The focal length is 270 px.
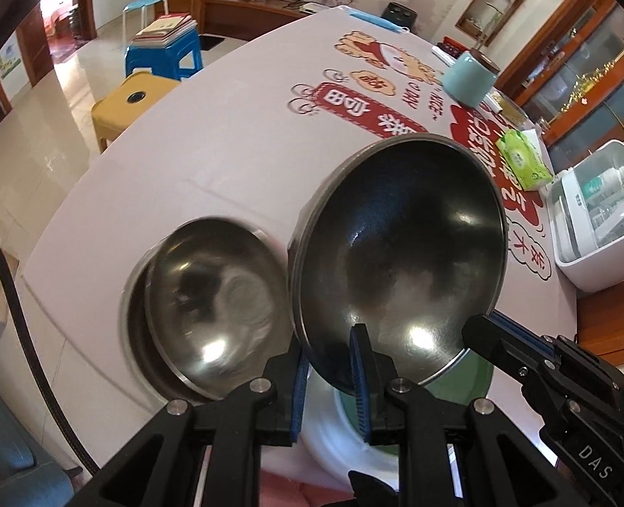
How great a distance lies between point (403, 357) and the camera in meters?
0.131

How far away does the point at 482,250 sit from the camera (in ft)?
0.395

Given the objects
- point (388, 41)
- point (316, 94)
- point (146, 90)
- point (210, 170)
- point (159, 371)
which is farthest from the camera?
point (146, 90)

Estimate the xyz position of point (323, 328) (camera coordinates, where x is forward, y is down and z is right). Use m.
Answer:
(0.113, 0.032, 0.005)

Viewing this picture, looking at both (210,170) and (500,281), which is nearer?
(500,281)

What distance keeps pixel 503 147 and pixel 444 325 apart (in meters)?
0.551

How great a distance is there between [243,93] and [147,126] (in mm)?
145

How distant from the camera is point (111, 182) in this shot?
0.245 meters

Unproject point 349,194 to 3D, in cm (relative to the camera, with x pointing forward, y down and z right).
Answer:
(11.7, -2.6, 1.6)

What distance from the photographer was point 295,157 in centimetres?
31.3

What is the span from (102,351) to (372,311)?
0.776 feet

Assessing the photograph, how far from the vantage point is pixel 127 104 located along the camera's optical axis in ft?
2.108

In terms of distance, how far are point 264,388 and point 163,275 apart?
13.9 centimetres

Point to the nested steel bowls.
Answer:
[212, 302]

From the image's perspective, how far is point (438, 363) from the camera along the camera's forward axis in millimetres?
126

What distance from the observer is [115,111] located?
622 millimetres

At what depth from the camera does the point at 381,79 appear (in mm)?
448

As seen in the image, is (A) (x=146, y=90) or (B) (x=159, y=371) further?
(A) (x=146, y=90)
